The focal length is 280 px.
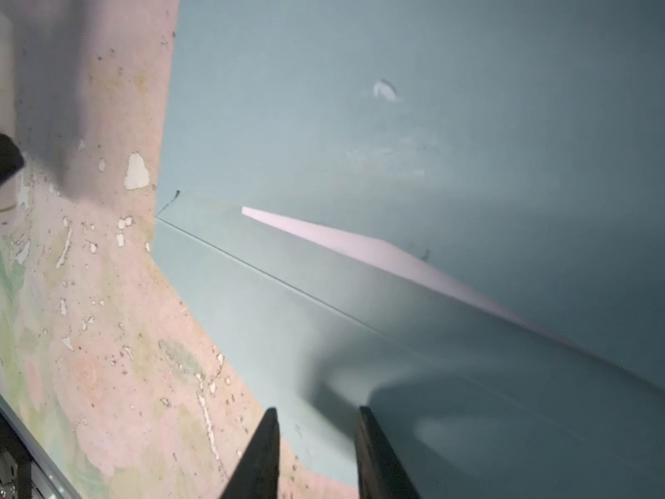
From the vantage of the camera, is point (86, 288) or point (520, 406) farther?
point (86, 288)

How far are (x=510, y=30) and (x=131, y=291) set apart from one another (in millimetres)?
190

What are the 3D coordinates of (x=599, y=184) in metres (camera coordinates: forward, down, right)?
(0.071, -0.014, 0.062)

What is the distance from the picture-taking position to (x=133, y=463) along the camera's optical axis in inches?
6.57

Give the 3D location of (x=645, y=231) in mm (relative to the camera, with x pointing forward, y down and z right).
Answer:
(69, -4, 70)

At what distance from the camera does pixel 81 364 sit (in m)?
0.18

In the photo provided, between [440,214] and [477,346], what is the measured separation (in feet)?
0.12

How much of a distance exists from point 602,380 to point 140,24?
0.686ft

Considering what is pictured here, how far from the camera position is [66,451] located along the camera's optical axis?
208 mm

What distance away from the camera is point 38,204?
186mm

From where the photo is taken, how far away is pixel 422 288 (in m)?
0.09

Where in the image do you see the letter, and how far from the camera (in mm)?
(382, 255), 92 mm

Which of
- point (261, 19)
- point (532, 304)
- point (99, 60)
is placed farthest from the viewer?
point (99, 60)

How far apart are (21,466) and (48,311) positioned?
0.16 m

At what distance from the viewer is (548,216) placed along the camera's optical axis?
7.5 centimetres

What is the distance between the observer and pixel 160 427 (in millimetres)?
152

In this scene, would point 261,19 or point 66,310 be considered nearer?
point 261,19

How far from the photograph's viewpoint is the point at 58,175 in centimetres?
17.0
